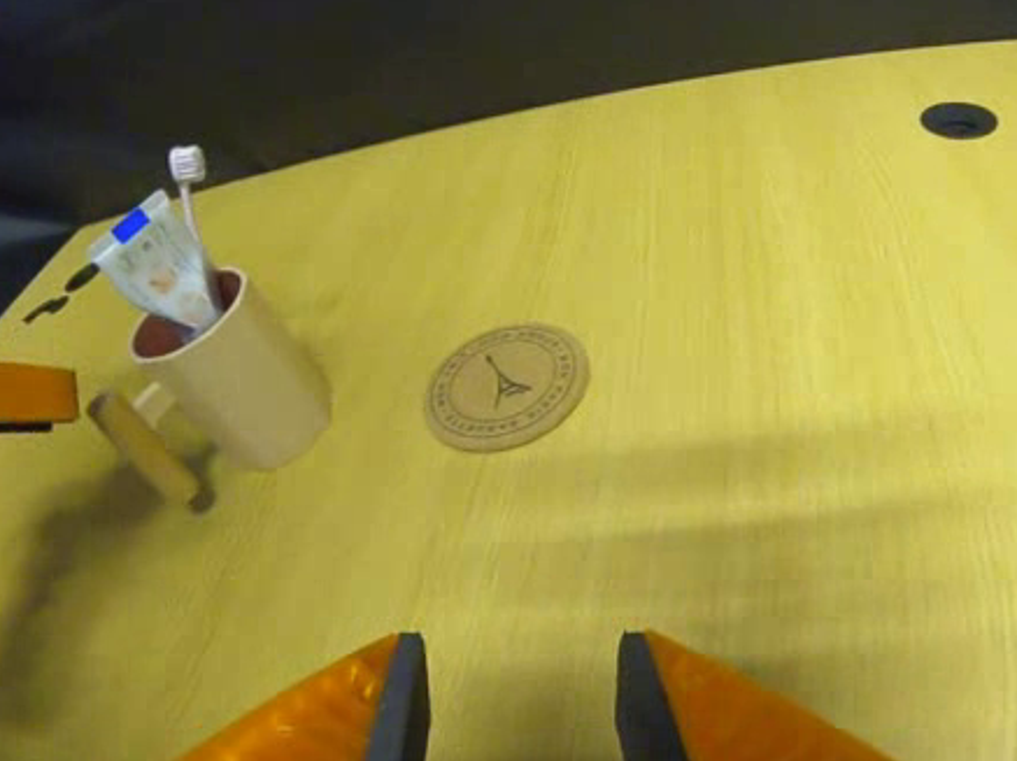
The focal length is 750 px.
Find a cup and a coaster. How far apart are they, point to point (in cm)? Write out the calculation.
Cup: at (245, 382), depth ≈ 38.1 cm
Coaster: at (506, 387), depth ≈ 38.7 cm
Offset across the image ≈ 13.9 cm
Depth offset = 38.7 − 38.1 = 0.6 cm
Distance = √(offset across the image² + depth offset²) = √(13.9² + 0.6²) = 13.9 cm
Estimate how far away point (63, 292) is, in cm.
76.4
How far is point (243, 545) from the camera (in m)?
0.362
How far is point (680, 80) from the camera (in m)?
0.595
